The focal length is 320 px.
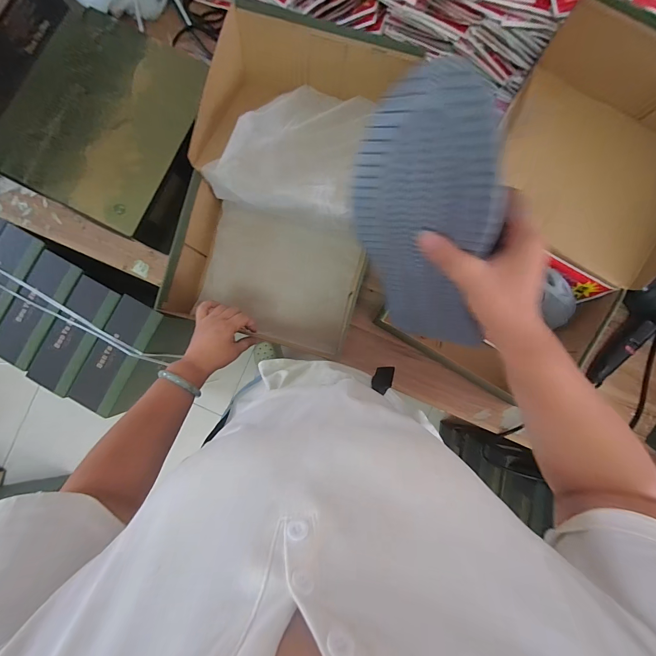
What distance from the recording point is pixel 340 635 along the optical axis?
0.144 m

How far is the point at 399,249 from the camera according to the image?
285 mm

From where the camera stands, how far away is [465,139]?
0.205 m

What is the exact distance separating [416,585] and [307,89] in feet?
2.361

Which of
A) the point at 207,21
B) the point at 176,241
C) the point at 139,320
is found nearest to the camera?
the point at 176,241

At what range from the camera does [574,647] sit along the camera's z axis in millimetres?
159

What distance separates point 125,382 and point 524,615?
3.227 feet

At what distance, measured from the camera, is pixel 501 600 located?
6.66 inches

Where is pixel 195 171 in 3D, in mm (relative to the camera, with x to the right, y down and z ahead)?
(-226, -267, 538)

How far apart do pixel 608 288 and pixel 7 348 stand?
144.6cm

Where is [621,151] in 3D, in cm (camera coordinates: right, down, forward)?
(54.4, -32.7, 59.1)

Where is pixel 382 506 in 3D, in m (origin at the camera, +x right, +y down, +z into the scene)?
(0.035, 0.112, 0.203)

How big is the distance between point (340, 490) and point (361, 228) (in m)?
0.213

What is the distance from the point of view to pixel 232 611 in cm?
15.5

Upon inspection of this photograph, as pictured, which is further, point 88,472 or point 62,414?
point 62,414

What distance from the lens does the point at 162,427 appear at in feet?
1.340

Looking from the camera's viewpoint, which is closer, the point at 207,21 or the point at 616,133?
the point at 616,133

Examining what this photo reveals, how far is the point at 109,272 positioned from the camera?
0.872m

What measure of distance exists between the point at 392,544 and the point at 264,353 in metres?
1.144

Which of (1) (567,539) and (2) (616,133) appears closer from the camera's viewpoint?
(1) (567,539)

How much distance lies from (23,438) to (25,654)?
5.787ft

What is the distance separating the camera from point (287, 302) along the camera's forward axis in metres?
0.652

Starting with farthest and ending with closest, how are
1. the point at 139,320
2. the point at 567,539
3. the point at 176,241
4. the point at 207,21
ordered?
the point at 139,320
the point at 207,21
the point at 176,241
the point at 567,539
